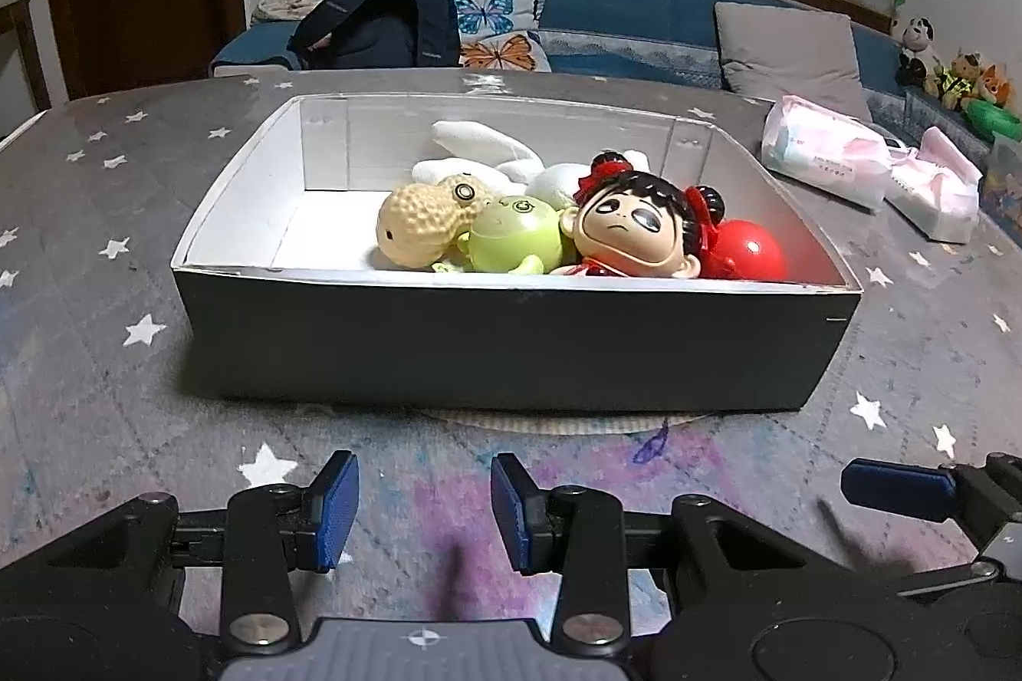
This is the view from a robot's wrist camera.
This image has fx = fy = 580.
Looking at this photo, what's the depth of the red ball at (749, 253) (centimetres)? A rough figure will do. 23 centimetres
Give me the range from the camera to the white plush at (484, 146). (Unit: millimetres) 330 millimetres
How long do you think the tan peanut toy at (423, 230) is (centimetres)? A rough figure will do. 6 centimetres
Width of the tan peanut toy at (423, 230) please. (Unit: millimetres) 40 millimetres
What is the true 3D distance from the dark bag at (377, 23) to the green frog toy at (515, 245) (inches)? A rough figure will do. 47 inches
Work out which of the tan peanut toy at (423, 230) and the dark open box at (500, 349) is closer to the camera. the dark open box
